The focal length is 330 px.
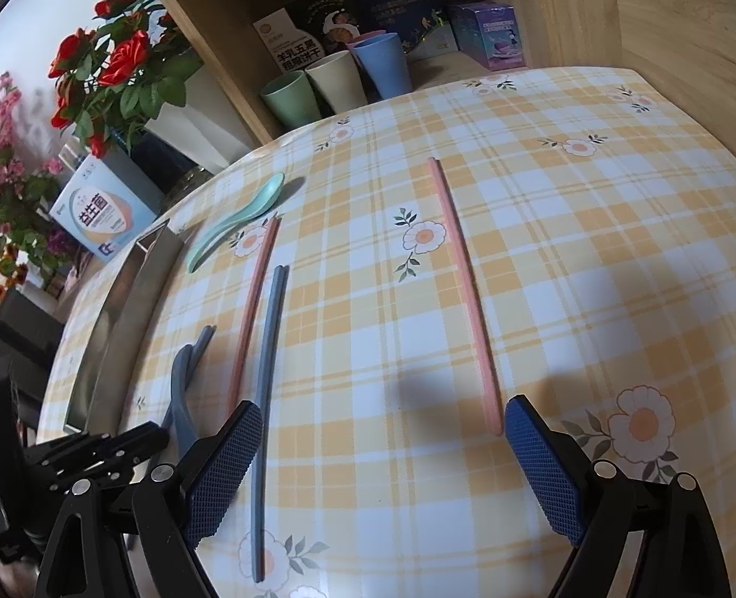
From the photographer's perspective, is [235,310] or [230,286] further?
[230,286]

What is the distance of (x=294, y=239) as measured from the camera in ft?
0.899

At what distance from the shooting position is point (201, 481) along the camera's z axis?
0.068 meters

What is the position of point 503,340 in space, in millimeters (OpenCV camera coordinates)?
(70, 21, 157)

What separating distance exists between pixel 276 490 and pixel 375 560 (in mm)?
69

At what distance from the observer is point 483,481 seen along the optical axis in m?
0.123

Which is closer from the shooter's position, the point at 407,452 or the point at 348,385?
the point at 407,452

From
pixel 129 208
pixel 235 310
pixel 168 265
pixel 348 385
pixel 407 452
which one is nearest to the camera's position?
pixel 407 452

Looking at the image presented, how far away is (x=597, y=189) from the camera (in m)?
0.185

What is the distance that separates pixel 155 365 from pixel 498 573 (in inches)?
12.50

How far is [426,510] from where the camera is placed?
4.92 inches

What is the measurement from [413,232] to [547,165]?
0.124m

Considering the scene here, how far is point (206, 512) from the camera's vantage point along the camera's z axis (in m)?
0.066

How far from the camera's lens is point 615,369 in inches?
4.84

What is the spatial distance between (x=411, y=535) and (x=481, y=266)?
15.2cm

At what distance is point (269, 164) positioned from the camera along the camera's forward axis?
14.98 inches

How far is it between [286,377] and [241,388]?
3.9 cm

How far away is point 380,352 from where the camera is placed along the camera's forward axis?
0.596ft

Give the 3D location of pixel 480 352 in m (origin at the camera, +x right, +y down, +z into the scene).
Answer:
(0.058, 0.027, 0.158)

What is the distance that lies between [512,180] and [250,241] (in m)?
0.240

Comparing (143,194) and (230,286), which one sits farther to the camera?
(143,194)

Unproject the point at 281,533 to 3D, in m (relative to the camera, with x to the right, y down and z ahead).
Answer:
(-0.049, 0.127, 0.140)

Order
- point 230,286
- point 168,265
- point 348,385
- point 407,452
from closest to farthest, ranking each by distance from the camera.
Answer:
point 407,452 → point 348,385 → point 230,286 → point 168,265
